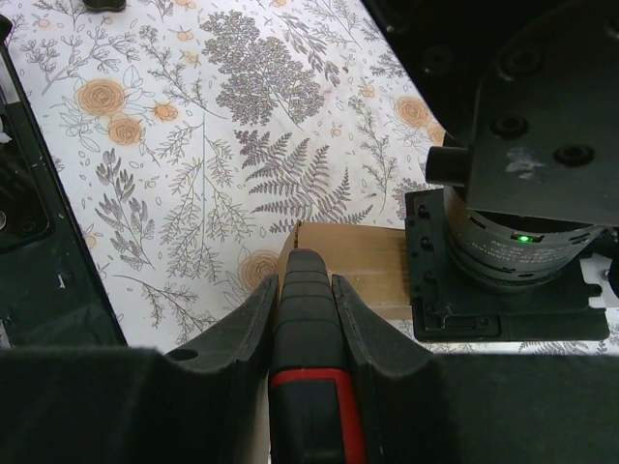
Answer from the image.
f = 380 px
Depth to point (85, 213), please. (in millimeters)
298 millimetres from the camera.
Can you estimate how far point (487, 55) is from point (85, 213) in millimeters?
~314 millimetres
Which of point (482, 331) or point (241, 273) is the shorter distance from the camera?
Point (482, 331) is nearer the lens.
Estimate the distance from the camera to point (45, 120). (in millimeters)
Depth: 318 millimetres.
Can you tell how far point (357, 160) is from the camera in millimeters?
About 368 millimetres.
What distance separates point (121, 139) from the camera in millimeters?
Maybe 326 millimetres.
What's the depth to point (487, 55) in millimeters?
It's about 63 millimetres away.
